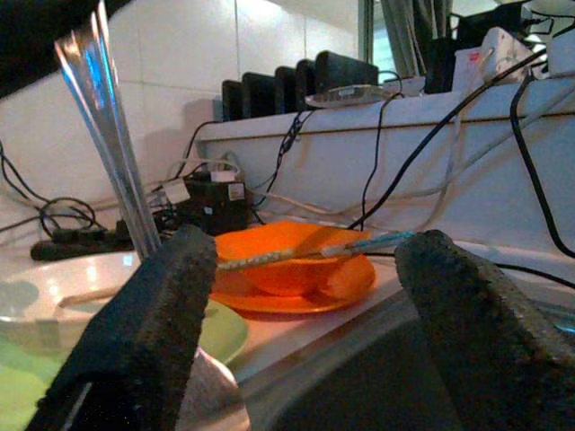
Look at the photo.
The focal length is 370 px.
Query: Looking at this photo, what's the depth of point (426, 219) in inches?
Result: Approximately 18.8 inches.
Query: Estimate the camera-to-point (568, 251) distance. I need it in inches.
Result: Approximately 14.0 inches.
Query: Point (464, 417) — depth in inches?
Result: Approximately 2.9 inches.
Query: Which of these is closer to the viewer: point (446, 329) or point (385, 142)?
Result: Point (446, 329).
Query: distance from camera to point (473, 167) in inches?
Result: Approximately 17.2 inches.
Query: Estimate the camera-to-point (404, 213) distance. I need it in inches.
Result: Approximately 19.6 inches.
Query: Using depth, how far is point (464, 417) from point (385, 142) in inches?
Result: Approximately 19.2 inches.
